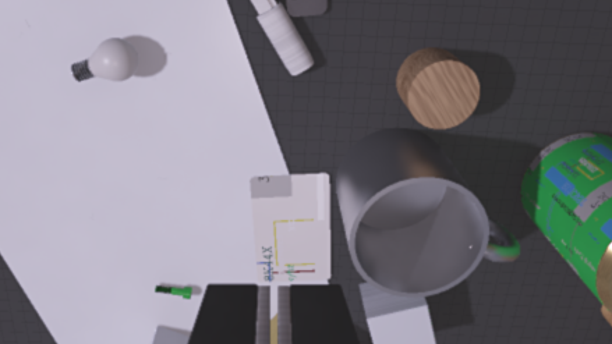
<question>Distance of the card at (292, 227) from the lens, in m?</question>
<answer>Around 0.406 m.</answer>
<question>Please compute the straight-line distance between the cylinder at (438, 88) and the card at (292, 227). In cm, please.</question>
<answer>14.1 cm or so.</answer>
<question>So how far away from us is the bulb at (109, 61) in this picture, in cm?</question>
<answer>It's about 32.6 cm away.</answer>
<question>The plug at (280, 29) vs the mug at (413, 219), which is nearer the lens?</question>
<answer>It's the plug.</answer>
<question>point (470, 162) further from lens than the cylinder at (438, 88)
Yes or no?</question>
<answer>yes</answer>
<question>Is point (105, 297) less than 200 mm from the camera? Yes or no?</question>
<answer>no</answer>
